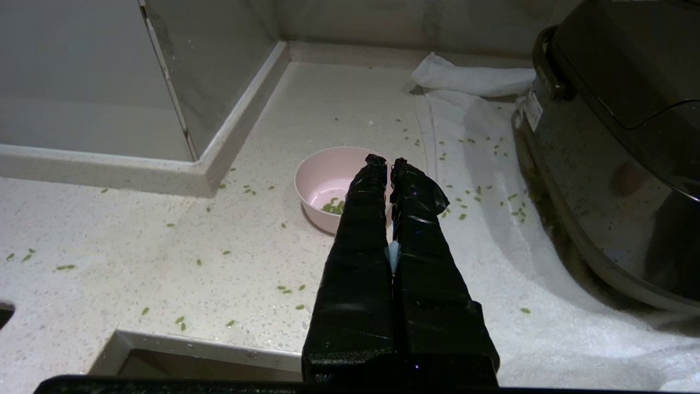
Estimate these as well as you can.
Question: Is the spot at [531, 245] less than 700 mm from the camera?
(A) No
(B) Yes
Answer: (B) Yes

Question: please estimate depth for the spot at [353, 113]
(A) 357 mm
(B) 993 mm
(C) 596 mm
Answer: (C) 596 mm

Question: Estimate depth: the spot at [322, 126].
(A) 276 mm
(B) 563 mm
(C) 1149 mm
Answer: (B) 563 mm

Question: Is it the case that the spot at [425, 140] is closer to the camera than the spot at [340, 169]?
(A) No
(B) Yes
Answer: (A) No

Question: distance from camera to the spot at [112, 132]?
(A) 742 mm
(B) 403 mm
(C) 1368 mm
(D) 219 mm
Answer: (B) 403 mm

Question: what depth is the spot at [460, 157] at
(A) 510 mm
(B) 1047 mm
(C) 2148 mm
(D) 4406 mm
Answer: (A) 510 mm

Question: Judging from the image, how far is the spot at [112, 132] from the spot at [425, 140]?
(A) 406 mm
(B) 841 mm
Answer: (A) 406 mm

